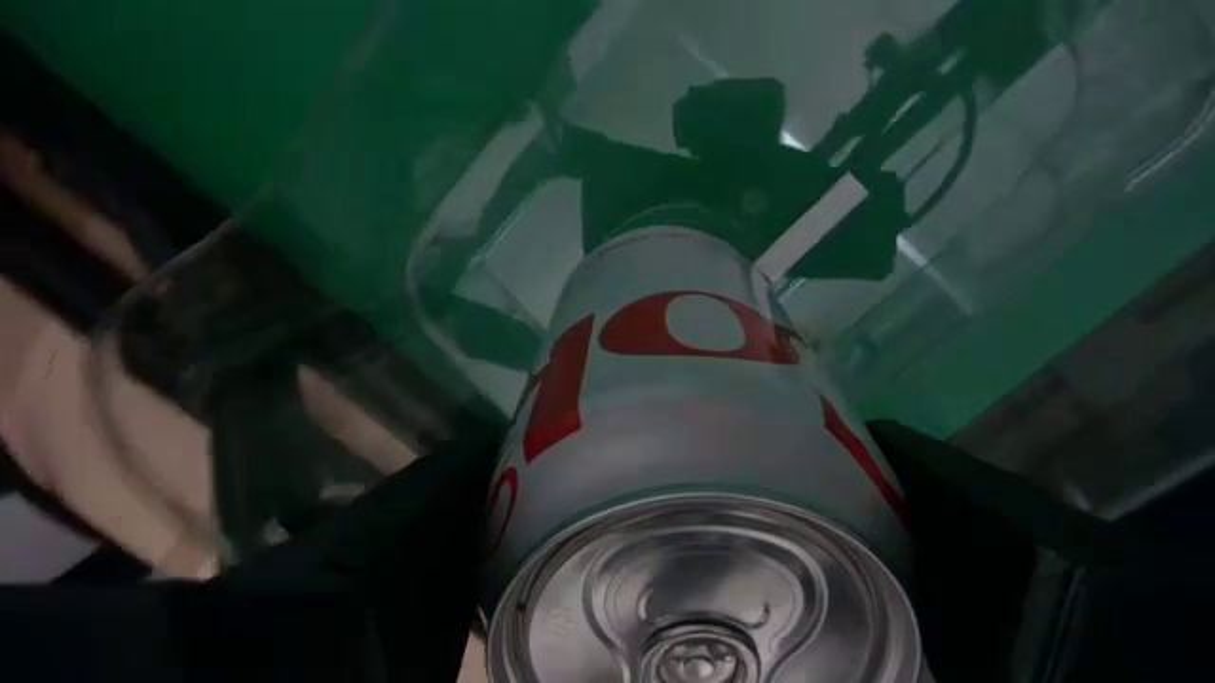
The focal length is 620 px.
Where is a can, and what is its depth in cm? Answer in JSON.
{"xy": [697, 549], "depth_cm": 8.1}
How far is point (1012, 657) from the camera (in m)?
0.066
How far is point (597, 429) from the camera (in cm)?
8.6
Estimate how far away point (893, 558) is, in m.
0.076
